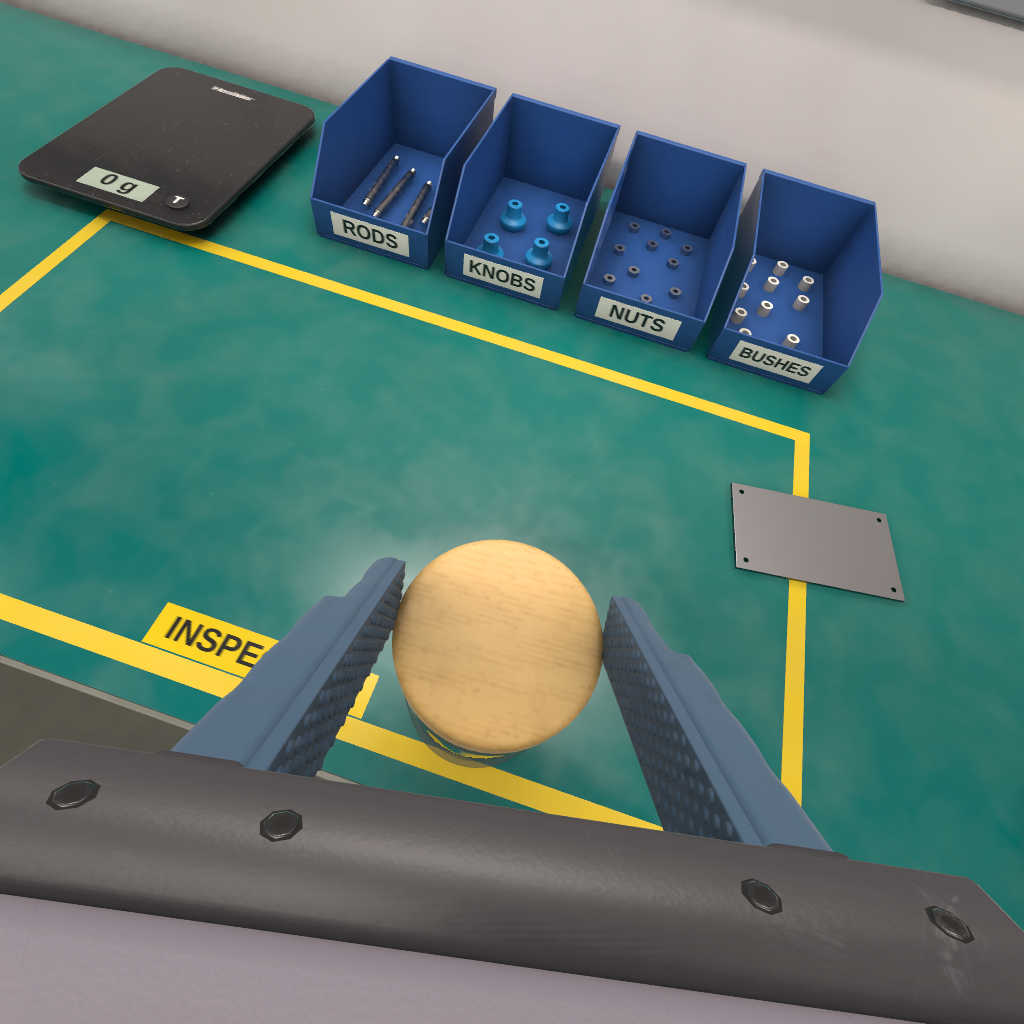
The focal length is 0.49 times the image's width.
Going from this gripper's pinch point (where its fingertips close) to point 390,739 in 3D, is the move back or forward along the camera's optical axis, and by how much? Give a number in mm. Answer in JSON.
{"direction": "forward", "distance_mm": 82}

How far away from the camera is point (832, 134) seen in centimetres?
48.6

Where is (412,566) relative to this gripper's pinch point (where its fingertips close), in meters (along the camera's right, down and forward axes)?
(-0.060, -0.002, 0.131)

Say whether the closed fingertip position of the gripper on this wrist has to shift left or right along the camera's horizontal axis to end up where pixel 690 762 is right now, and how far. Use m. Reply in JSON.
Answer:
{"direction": "right", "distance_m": 0.041}

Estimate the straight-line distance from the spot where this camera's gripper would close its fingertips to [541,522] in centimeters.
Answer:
16.2

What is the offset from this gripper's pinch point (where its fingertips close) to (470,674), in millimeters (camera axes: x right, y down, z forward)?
(-12, 22, -15)

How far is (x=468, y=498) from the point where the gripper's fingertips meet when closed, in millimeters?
169

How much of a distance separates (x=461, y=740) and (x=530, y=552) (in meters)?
0.07

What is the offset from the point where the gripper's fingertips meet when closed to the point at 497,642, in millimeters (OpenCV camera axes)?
(-2, 12, -8)

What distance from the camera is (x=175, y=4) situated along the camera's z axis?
558mm

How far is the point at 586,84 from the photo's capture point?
509 mm

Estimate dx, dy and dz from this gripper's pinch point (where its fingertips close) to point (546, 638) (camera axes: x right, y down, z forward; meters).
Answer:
(0.016, 0.011, -0.005)

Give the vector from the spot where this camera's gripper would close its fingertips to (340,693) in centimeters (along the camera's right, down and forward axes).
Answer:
(-3.8, 0.6, -7.9)

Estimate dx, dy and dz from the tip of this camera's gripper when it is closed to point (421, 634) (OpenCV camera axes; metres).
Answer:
(-0.030, 0.008, -0.010)

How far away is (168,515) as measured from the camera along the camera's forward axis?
33.2 centimetres

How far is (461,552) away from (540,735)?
7.4 centimetres

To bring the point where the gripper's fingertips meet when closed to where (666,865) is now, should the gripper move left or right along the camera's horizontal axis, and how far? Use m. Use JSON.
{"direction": "right", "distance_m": 0.022}

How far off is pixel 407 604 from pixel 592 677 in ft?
0.24

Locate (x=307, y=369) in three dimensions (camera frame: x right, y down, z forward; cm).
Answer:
(-15.4, -10.8, 40.1)

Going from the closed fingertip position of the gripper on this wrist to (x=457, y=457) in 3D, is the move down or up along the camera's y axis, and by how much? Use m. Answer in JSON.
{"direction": "up", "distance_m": 0.076}
